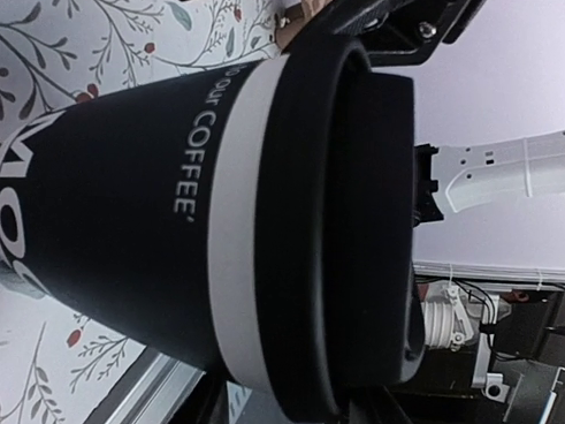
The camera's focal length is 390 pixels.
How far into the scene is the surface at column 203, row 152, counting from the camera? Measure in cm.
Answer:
About 6.3 cm.
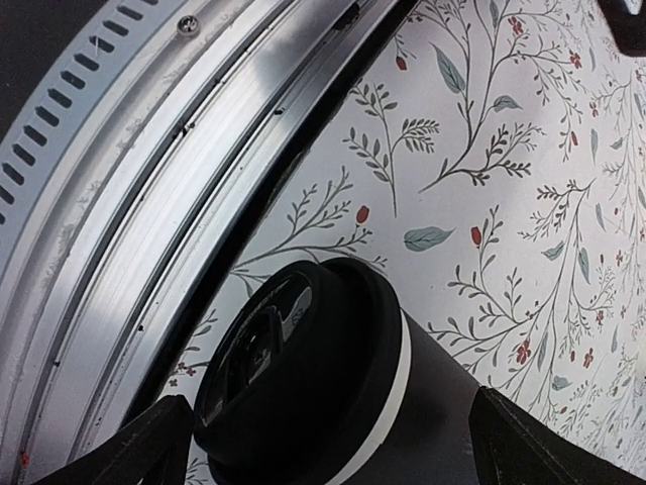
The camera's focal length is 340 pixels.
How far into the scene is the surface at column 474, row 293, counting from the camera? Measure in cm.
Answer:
About 18.1 cm.
